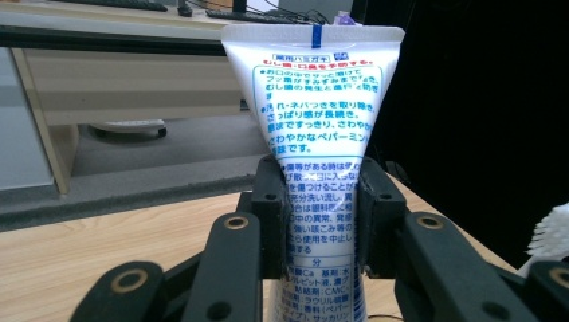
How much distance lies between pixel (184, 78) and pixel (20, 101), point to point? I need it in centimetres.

58 cm.

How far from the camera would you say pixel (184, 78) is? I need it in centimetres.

127 cm.

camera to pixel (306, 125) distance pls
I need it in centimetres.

9 cm.

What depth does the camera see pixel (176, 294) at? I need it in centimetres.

7 cm.

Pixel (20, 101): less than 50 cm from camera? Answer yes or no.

No.

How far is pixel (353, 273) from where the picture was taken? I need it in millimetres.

90 mm.

